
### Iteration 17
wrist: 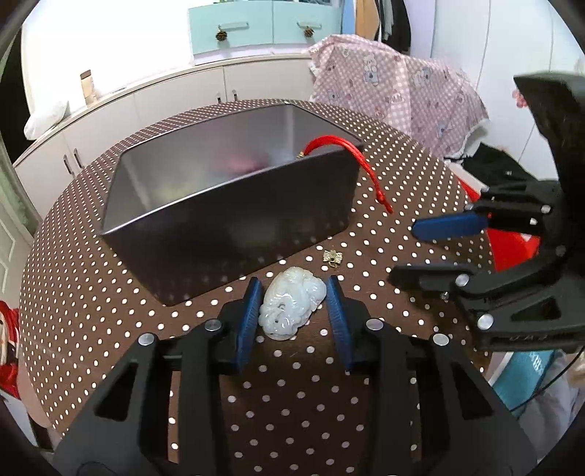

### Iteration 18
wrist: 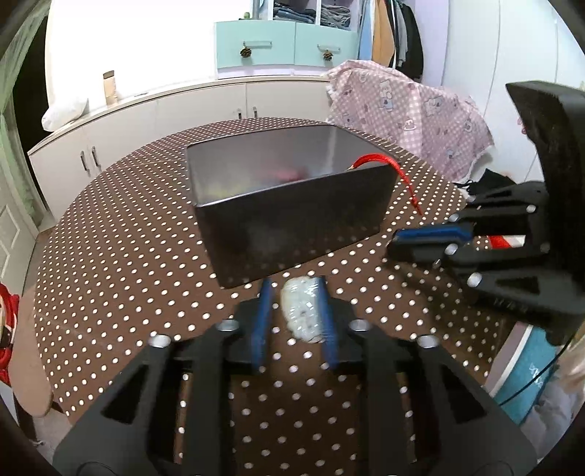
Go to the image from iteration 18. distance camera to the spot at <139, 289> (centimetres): 13
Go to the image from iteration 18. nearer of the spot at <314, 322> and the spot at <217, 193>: spot at <314, 322>
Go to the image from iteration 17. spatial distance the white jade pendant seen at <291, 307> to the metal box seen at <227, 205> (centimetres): 6
